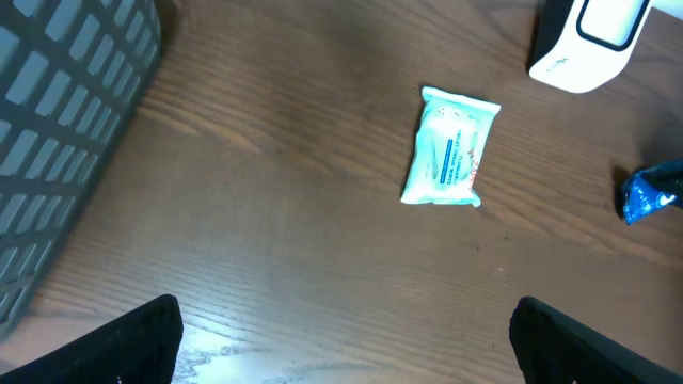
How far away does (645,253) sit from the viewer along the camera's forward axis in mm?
451

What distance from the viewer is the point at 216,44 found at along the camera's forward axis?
34.9 cm

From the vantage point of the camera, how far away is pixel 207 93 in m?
0.343

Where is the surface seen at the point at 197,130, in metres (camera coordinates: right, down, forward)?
(-0.143, -0.061, 0.339)

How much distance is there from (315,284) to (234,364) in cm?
10.7

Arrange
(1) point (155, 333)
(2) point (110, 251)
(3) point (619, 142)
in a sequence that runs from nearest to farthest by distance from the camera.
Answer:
1. (1) point (155, 333)
2. (2) point (110, 251)
3. (3) point (619, 142)

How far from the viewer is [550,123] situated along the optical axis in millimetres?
433

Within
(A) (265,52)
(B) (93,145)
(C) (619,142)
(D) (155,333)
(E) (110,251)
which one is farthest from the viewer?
(C) (619,142)

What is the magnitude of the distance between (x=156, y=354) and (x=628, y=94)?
0.602 m

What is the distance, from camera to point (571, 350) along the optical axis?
7.1 cm

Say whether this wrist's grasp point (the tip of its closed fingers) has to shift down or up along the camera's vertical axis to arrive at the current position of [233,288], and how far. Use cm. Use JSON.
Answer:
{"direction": "down", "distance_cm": 5.9}

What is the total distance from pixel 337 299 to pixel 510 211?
0.748 ft

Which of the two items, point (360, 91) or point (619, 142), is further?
point (619, 142)

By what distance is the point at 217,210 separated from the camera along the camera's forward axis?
337 mm

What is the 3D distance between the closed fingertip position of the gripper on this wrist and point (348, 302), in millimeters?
275

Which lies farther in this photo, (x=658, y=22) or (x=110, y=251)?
(x=658, y=22)

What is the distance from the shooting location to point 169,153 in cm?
33.1

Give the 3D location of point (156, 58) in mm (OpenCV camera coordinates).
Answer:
(-177, -128, 325)

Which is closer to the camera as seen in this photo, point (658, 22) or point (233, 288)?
point (233, 288)

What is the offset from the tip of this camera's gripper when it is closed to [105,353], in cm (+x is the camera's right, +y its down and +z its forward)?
(-4.7, -0.1, -2.6)

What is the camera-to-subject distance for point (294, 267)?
349mm

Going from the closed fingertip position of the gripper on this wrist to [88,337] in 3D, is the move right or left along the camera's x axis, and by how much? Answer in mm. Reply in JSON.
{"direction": "left", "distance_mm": 51}

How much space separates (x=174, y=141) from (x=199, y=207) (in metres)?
0.068

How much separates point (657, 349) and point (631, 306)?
0.216 ft

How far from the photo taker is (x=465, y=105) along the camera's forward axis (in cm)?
37.5

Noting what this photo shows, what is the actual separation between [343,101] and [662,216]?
45.8cm

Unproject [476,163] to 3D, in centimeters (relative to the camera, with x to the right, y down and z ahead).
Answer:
(14.1, -3.1, 36.8)
